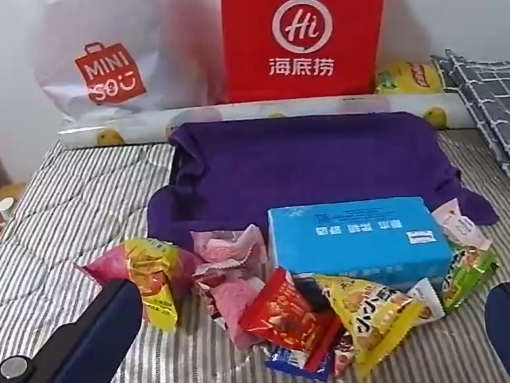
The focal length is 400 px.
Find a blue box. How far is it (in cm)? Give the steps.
Pixel: (391, 240)
Opposite edges: (270, 248), (446, 241)
Size in pixels = √((446 - 270)² + (248 - 241)²) = 176 px
Real size ≈ 15.8 cm
Depth = focal length · real size / size in pixels = 400 · 15.8 / 176 = 35.9 cm
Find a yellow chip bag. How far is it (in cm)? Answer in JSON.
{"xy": [377, 315], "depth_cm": 26.8}
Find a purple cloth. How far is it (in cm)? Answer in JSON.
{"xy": [234, 169], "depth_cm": 51.8}
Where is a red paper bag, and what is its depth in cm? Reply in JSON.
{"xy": [300, 0], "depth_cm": 52.9}
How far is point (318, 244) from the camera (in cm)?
34.0
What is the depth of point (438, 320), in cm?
34.2
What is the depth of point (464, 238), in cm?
40.7
